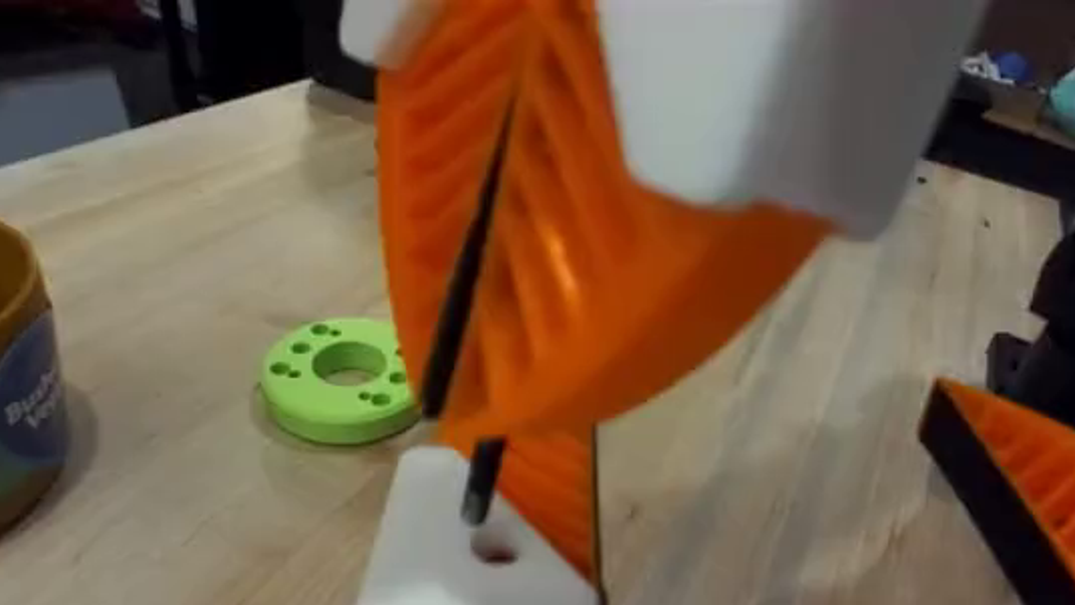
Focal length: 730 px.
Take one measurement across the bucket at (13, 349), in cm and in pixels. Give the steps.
Real size ≈ 12.4 cm
Endpoints: (13, 228), (13, 525)
Apparent size = 525 − 228 = 297 px
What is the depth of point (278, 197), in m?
0.564
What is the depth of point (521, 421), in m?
0.112
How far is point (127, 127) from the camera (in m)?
1.439
